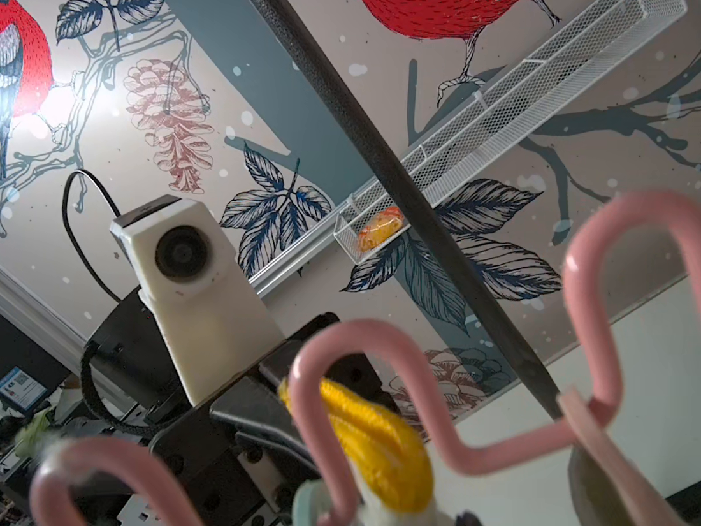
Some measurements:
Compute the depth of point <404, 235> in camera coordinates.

approximately 664 millimeters

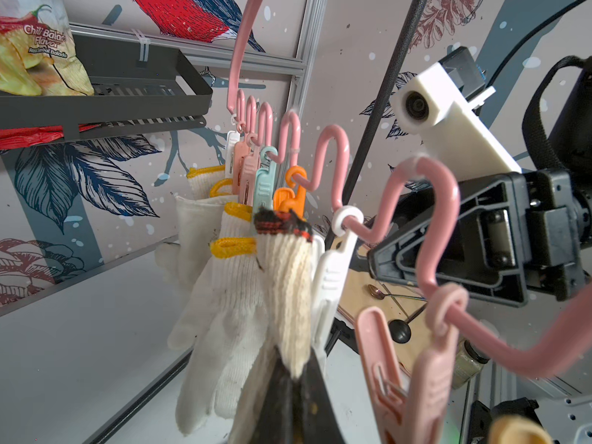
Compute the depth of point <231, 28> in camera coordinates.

approximately 550 millimeters

